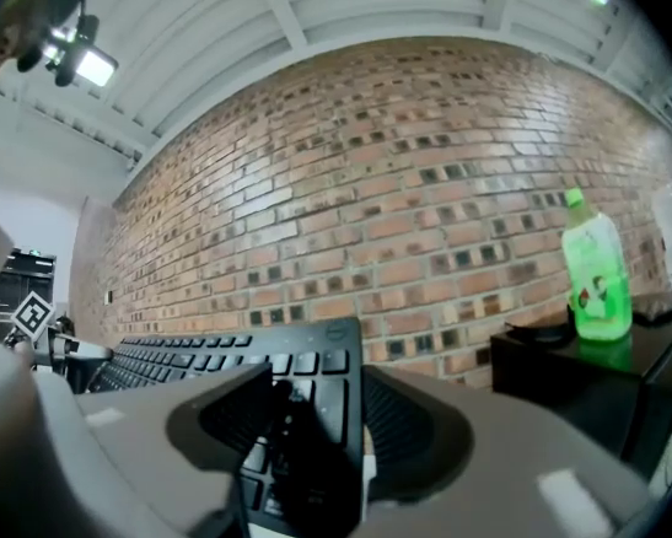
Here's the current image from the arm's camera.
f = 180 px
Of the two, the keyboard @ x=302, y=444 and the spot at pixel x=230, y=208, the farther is the spot at pixel x=230, y=208.
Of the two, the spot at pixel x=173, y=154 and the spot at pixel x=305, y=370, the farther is the spot at pixel x=173, y=154.
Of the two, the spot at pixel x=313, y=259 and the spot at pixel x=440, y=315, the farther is the spot at pixel x=313, y=259.
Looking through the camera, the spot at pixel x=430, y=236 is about 43.9 cm away.
